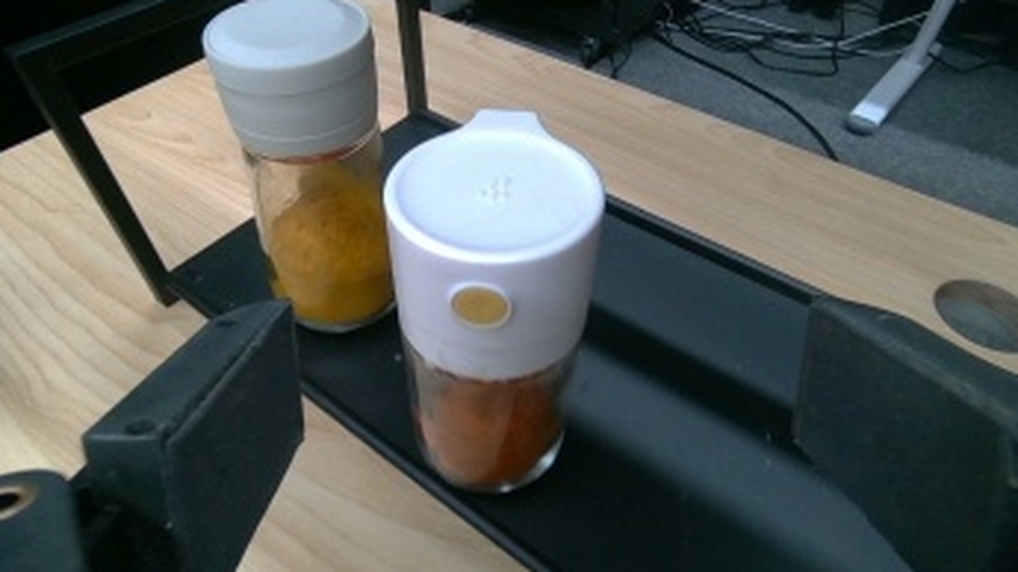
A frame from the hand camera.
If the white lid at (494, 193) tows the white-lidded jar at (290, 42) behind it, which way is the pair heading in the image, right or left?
Right
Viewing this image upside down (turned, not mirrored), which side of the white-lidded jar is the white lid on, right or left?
Left
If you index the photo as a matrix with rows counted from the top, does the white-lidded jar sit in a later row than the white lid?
No
